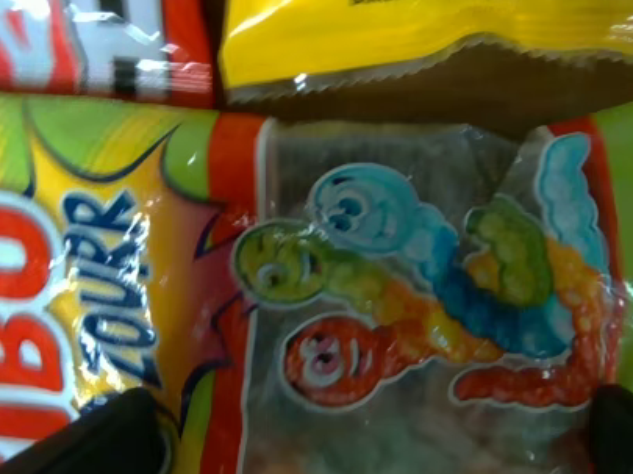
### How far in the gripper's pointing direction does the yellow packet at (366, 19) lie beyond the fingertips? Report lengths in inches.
About 1 in.

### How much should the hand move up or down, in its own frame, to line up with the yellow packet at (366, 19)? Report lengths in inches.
Up: 3 in.

